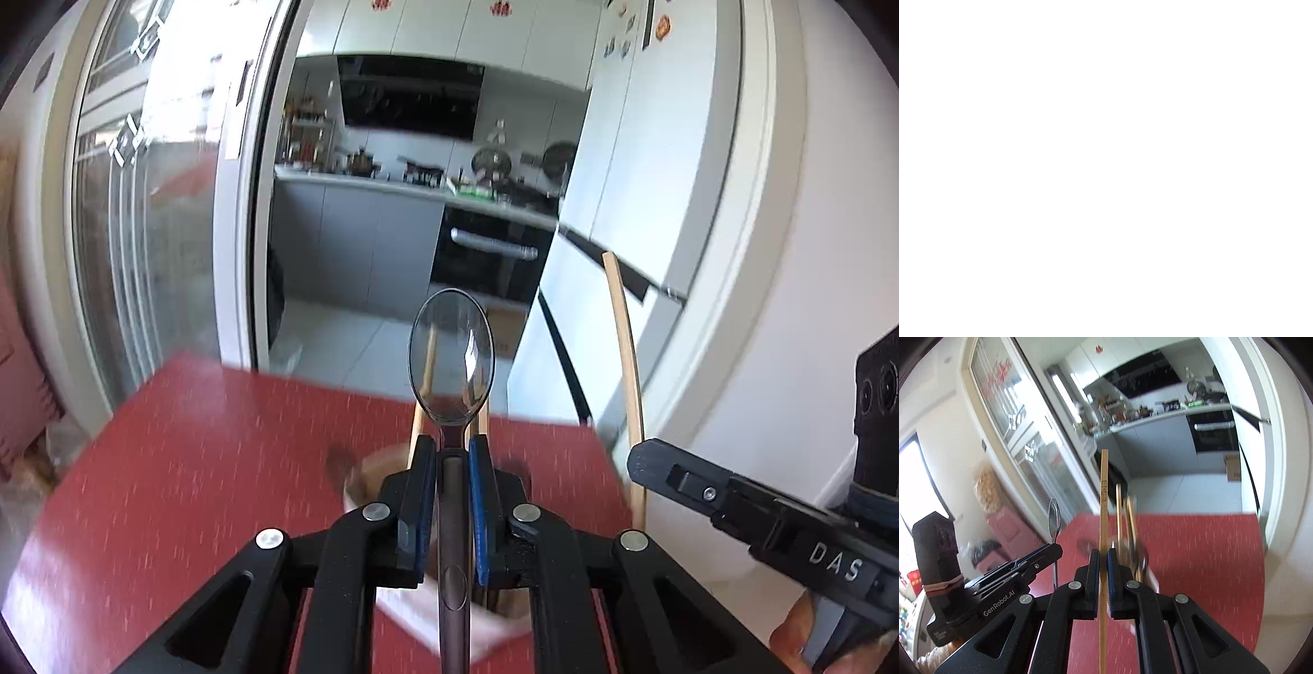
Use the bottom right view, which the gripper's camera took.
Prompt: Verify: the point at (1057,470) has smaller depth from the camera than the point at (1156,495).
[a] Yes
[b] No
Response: [a]

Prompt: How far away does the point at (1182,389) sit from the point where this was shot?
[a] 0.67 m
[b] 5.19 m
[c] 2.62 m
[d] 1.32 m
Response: [d]

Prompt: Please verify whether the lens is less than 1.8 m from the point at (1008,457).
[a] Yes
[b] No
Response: [a]

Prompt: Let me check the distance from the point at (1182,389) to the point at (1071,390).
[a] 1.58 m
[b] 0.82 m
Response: [a]

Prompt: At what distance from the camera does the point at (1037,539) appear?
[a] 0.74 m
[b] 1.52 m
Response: [b]

